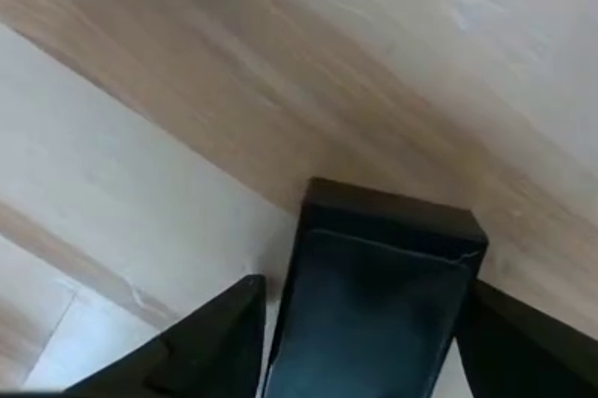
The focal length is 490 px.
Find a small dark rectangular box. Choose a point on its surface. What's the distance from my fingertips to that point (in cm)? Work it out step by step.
Where the fingertips would meet: pixel (360, 296), depth ≈ 10.9 cm
Small dark rectangular box: pixel (391, 248), depth ≈ 7.6 cm
Ahead = object depth - fingertip depth = 7.6 - 10.9 = -3.3 cm
Right of the fingertips ≈ 0.2 cm
Down from the fingertips ≈ -1.3 cm
Distance = √(ahead² + right² + down²) = √((-3.3)² + 0.2² + (-1.3)²) = 3.6 cm
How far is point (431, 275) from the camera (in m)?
0.077
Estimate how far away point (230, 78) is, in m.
0.080
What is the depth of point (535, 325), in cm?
7.9
